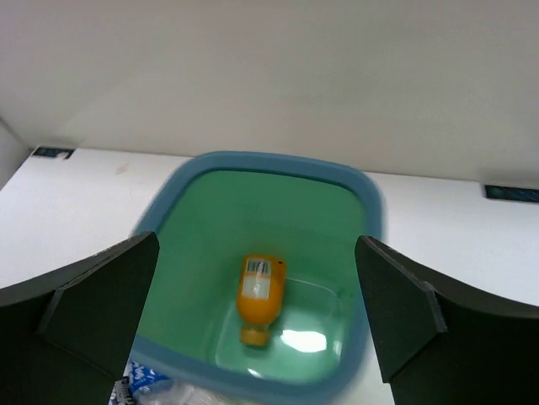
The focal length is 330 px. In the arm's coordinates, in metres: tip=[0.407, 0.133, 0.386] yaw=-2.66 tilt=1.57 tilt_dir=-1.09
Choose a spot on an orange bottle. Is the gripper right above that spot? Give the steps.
Orange bottle: at (259, 289)
Where the gripper would land: (308, 391)
Offset right in the picture ≈ -0.054 m
Offset up in the picture ≈ 0.114 m
Picture right, in the arm's axes = (cos(yaw), sin(yaw)) = (cos(-2.66), sin(-2.66)) = (-0.886, -0.463)
Picture up, in the arm's axes = (-sin(yaw), cos(yaw)) = (0.463, -0.886)
Move = offset right × picture right + offset up × picture up = -0.054 × (-0.886, -0.463) + 0.114 × (0.463, -0.886) = (0.101, -0.076) m
Goal = tip + move = (0.407, 0.133) + (0.101, -0.076) = (0.508, 0.057) m
Distance to move = √(0.101² + (-0.076)²) = 0.126 m
Lined up (within 0.02 m)? 0.126 ≥ 0.02, so no
